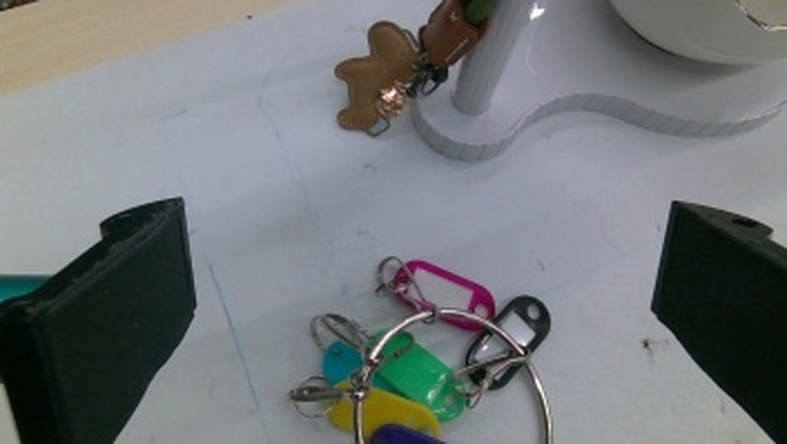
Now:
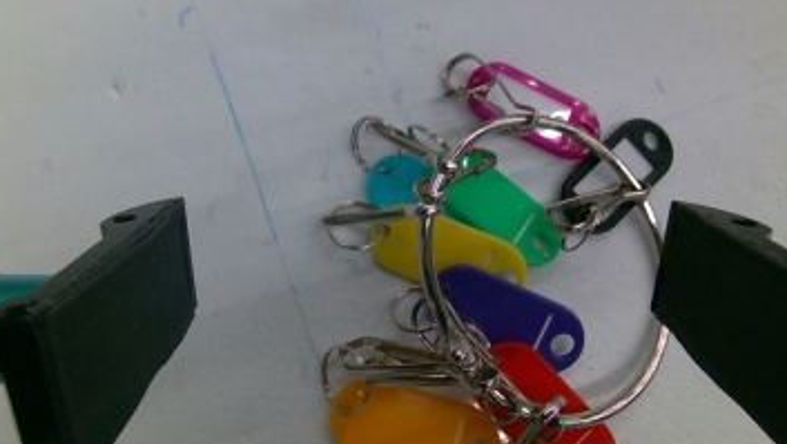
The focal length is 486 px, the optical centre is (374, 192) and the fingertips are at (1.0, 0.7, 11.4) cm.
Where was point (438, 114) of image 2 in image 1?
[374, 302]
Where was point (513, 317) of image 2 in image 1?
out of view
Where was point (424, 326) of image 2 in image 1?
out of view
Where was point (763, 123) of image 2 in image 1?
[620, 289]
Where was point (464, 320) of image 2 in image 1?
out of view
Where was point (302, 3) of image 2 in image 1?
[274, 221]
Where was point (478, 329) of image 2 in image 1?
out of view
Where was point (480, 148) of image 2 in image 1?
[401, 332]
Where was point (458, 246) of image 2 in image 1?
[387, 410]
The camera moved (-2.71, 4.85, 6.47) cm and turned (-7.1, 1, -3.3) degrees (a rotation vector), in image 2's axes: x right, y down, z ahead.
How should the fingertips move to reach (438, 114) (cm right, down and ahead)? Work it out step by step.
Same point in image 1: (374, 302)
Lens distortion: small
Corrected for the turn = (374, 302) rotated by (7.1, -1, 3.3) degrees = (361, 240)
Parallax in y = 240 - 114 = 126 px
Pixels from centre = 240 - 192 = 48 px
Depth = (focal length · move down - pixels from centre · move ahead) / parallax = (486 · 4.85 - 48 · 6.47) / 126 = (2357.1 - 310.56) / 126 = 2046.54 / 126 = 16.2 cm
Right of the camera = (x - centre x) · depth / focal length = (438 - 374) · 16.2 / 486 = 2.1 cm
Down from the camera = (y - centre y) · depth / focal length = (114 - 192) · 16.2 / 486 = -2.6 cm
Offset = (right, down, depth) - fingertips = (2.1, -2.6, 16.2) - (1.0, 0.7, 11.4) = (1.1, -3.3, 4.8) cm
Would the fingertips close on that exact spot? no
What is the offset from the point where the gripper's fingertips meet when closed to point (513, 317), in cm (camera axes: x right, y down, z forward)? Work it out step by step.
Same point in image 1: out of view, so can't triangulate
Estimated depth ≈ 14.0 cm
Right of the camera = (x - centre x) · depth / focal length = (513 - 374) · 14.0 / 486 = 4.0 cm
Down from the camera = (y - centre y) · depth / focal length = (317 - 192) · 14.0 / 486 = 3.6 cm
Offset = (right, down, depth) - fingertips = (4.0, 3.6, 14.0) - (1.0, 0.7, 11.4) = (3.0, 2.9, 2.6) cm
Would the fingertips close on that exact spot? no
